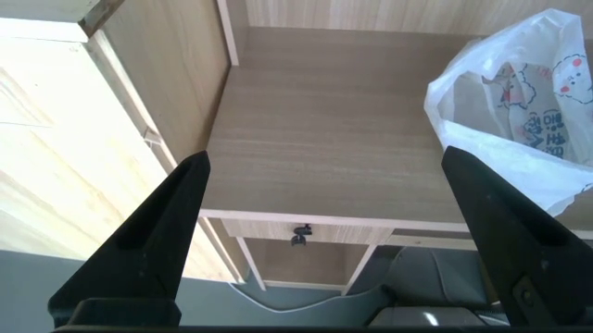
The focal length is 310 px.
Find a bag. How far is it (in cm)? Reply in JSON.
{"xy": [520, 102], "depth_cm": 54.8}
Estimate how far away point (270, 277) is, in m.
0.98
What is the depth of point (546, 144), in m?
0.50
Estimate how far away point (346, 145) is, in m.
0.52
